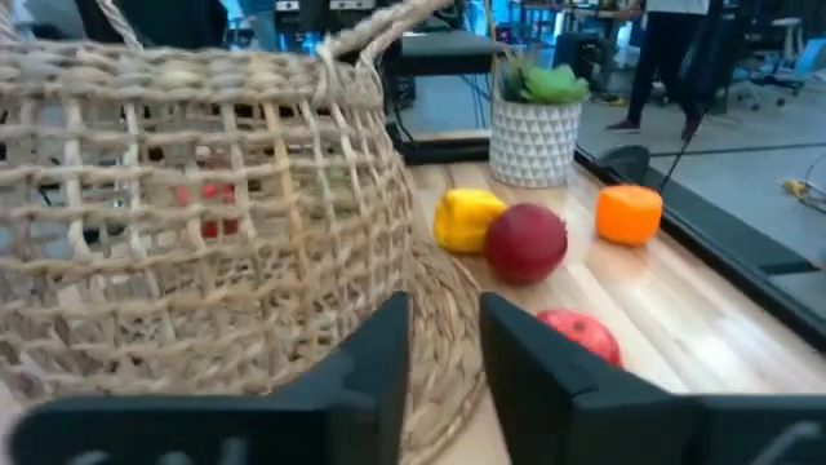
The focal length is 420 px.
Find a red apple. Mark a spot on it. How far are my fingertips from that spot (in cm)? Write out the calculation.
Where the fingertips would meet: at (450, 304), depth ≈ 10.9 cm
Red apple: at (525, 238), depth ≈ 40.4 cm
Forward = object depth - fingertip depth = 40.4 - 10.9 = 29.5 cm
Right of the fingertips ≈ 10.2 cm
Down from the fingertips ≈ -1.3 cm
Straight-line distance = sqrt(forward^2 + right^2 + down^2) = sqrt(29.5^2 + 10.2^2 + (-1.3)^2) = 31.2 cm
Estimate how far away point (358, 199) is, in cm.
25.7
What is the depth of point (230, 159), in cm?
22.6
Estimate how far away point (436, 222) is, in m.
0.493
